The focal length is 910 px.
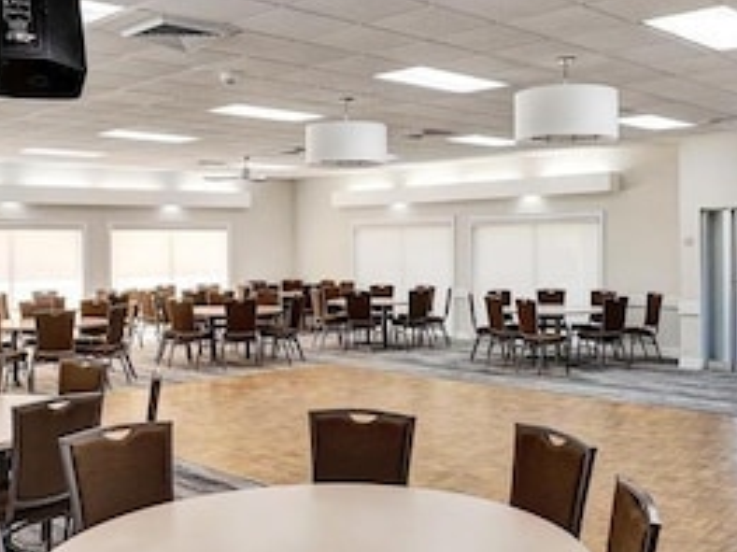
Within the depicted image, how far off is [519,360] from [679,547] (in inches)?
315

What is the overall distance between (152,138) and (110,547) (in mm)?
9531

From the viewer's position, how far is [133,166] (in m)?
15.5

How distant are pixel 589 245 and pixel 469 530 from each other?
12018 millimetres

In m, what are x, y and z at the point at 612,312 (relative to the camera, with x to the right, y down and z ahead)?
(3.14, 0.46, 11.65)

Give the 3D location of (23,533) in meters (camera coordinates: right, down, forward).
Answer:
(-2.01, 1.50, 5.43)

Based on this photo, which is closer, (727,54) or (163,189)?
(727,54)

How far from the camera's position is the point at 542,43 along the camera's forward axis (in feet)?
20.8

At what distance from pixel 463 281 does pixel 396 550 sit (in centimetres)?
1358

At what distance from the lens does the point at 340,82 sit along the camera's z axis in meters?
7.76

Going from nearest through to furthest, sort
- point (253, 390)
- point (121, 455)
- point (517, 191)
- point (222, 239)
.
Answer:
point (121, 455) < point (253, 390) < point (517, 191) < point (222, 239)

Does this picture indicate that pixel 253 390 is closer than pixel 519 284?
Yes

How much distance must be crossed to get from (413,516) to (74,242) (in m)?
14.2

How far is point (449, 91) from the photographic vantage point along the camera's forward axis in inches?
325

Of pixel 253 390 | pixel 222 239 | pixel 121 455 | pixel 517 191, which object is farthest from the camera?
pixel 222 239

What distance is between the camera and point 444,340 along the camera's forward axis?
15.5 m

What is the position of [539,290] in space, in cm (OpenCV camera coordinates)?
(277, 21, 1465)

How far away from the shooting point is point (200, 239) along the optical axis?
17858mm

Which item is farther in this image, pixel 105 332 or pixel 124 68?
pixel 105 332

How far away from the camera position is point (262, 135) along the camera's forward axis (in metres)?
11.3

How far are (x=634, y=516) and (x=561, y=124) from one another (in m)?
4.01

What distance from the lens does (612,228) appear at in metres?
13.8

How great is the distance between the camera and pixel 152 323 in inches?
643
